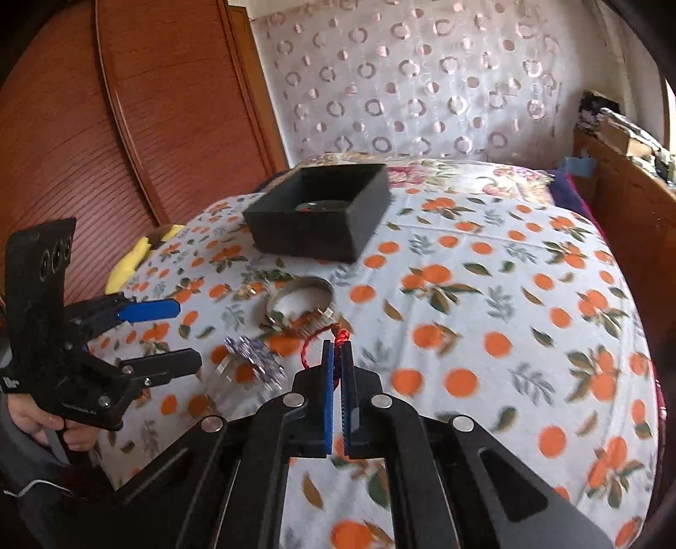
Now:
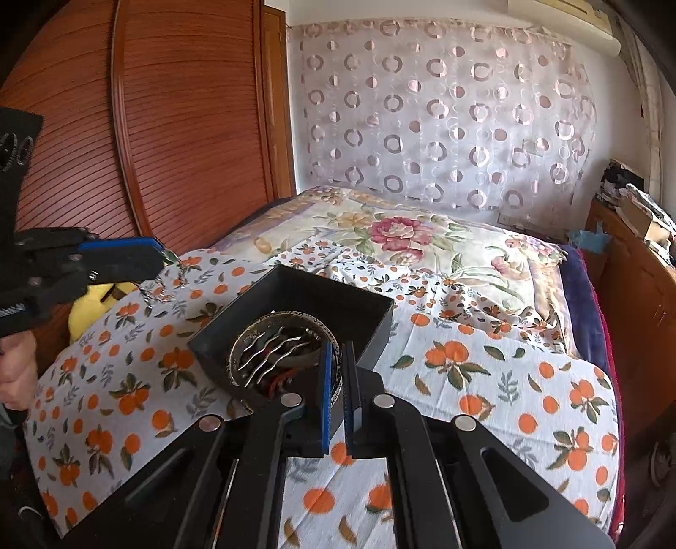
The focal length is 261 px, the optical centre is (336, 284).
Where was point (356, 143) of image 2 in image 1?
[339, 113]
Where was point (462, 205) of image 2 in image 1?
[450, 153]
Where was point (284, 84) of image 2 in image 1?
[260, 73]
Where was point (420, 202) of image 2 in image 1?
[410, 156]
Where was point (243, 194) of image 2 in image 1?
[244, 173]
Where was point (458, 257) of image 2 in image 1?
[450, 189]
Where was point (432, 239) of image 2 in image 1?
[425, 179]
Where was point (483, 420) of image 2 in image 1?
[477, 235]
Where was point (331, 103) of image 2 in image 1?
[308, 81]
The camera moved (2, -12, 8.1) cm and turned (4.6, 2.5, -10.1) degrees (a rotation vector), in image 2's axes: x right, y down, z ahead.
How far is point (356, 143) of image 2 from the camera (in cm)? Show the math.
Same point in image 1: (339, 113)
Lens distortion: too large to triangulate
Depth ≈ 182.0 cm
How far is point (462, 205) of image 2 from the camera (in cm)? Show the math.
Same point in image 1: (450, 153)
Lens distortion: too large to triangulate
Depth ≈ 172.4 cm
